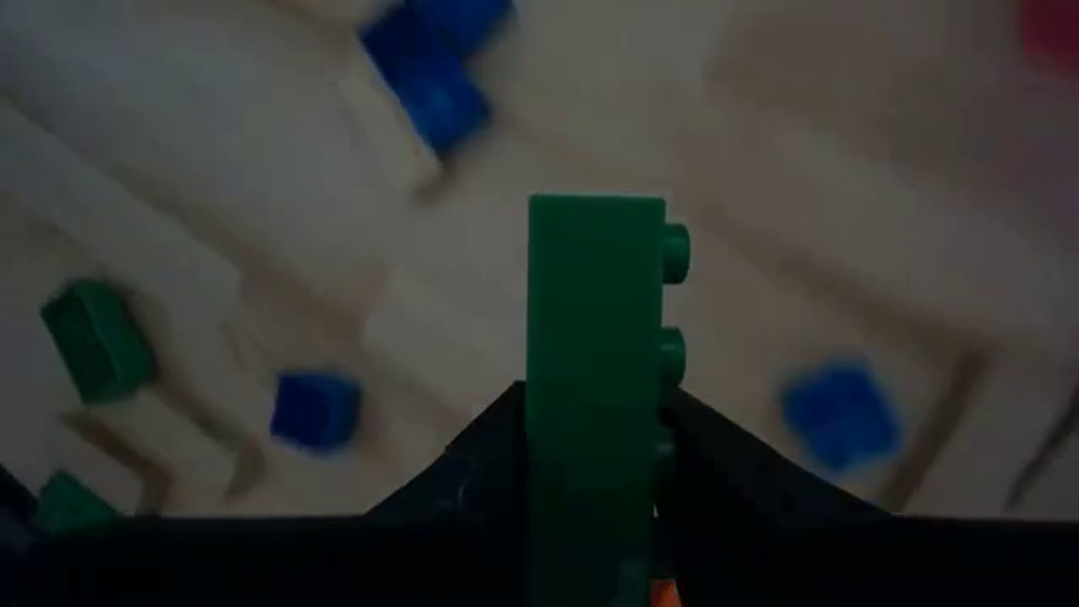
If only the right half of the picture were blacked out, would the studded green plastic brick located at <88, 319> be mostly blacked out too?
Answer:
no
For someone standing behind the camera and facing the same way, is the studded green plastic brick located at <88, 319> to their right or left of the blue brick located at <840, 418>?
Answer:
left
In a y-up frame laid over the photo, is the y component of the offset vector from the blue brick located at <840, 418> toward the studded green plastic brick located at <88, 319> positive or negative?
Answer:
positive
